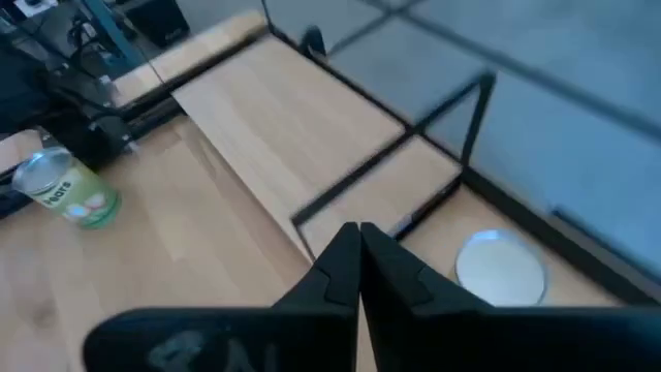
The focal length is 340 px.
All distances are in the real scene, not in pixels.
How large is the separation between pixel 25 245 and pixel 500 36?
216.1 centimetres

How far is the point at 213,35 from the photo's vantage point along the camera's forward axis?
0.693m

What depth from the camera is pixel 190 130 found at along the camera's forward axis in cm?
54.8

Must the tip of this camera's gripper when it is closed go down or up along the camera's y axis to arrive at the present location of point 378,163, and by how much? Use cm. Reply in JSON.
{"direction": "up", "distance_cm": 3.2}

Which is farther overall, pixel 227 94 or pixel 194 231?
pixel 227 94

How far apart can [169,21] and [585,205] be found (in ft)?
8.671

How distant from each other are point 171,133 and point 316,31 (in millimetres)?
309

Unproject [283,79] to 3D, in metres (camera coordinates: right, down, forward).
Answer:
(-0.071, -0.160, 0.510)

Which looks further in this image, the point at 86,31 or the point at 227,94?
the point at 86,31

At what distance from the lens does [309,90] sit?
0.485 metres

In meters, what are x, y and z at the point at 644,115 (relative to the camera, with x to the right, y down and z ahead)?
(1.355, -0.293, 1.418)

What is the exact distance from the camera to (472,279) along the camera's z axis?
0.259 metres

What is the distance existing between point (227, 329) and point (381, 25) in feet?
7.649

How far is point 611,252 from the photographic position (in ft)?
1.073

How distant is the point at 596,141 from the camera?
1383 millimetres

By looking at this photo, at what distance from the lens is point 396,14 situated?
214.2cm

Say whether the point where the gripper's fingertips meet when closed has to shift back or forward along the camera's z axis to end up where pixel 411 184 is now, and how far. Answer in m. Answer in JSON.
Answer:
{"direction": "forward", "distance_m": 0.265}

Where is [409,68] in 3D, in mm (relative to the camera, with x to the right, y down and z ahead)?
(436, -628, 1821)

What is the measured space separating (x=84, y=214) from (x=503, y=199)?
0.529 meters

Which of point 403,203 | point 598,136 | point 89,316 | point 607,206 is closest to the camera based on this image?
point 403,203

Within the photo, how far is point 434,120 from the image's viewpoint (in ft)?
0.825

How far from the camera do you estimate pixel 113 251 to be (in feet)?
1.450

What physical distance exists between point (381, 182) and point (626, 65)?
191.0 cm

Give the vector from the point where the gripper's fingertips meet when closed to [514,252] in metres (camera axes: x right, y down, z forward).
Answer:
(0.135, 0.036, 0.152)

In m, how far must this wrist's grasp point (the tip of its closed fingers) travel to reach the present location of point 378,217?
0.252

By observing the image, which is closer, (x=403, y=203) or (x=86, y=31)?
(x=403, y=203)

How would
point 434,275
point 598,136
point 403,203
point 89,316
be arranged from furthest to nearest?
point 598,136 → point 89,316 → point 403,203 → point 434,275
